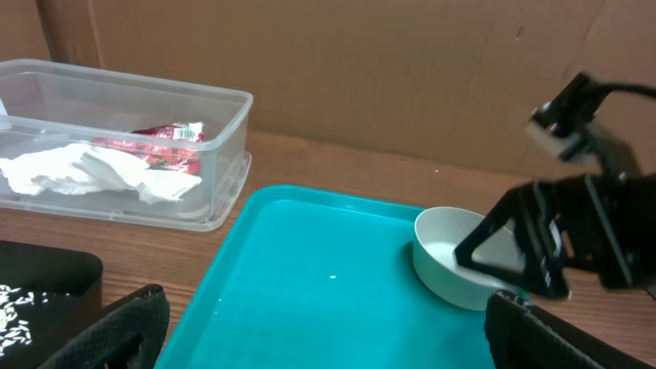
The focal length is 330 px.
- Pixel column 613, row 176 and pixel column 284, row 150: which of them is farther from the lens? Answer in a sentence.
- Pixel column 284, row 150 is further away.
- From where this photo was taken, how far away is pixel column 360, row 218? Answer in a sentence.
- It's 419 mm away.
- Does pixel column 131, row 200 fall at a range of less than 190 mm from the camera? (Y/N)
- N
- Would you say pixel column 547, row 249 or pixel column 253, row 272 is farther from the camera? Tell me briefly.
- Pixel column 253, row 272, by depth.
